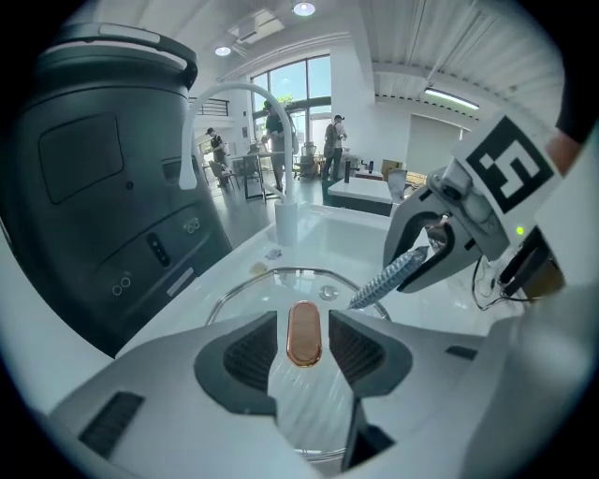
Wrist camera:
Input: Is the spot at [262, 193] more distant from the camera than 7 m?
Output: No.
